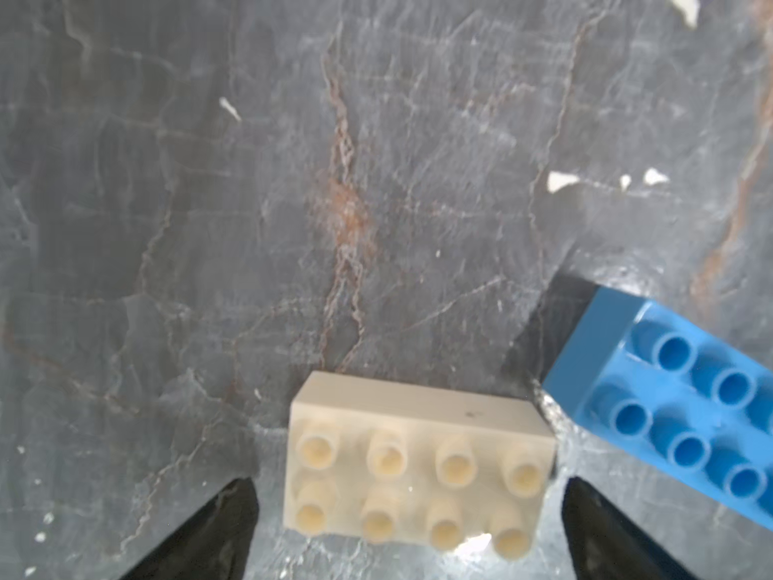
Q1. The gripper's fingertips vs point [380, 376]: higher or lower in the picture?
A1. lower

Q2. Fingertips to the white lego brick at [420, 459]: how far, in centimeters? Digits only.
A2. 2.3

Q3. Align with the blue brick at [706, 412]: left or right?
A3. right

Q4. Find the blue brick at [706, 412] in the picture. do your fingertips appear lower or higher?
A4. lower

